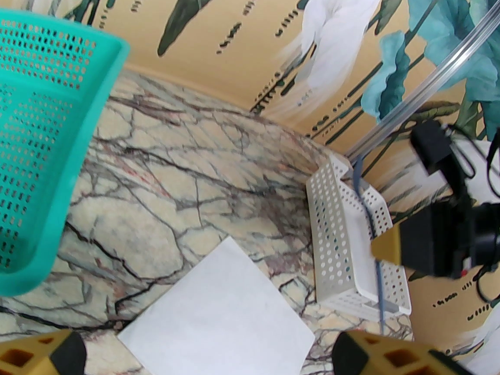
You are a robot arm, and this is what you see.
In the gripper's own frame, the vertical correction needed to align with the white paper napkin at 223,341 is 18 cm down.
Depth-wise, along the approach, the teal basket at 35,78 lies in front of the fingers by 33 cm.
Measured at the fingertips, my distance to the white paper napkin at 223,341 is 23 cm.
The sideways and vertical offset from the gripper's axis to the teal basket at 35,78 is 23 cm to the left and 10 cm up.
